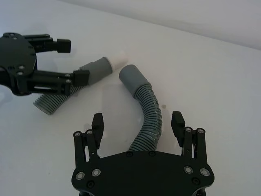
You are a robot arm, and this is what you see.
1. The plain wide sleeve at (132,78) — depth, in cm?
around 19.3 centimetres
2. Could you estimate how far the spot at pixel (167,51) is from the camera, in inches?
around 10.2 inches
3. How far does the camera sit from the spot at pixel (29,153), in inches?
around 7.0 inches
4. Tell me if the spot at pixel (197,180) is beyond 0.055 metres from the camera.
yes
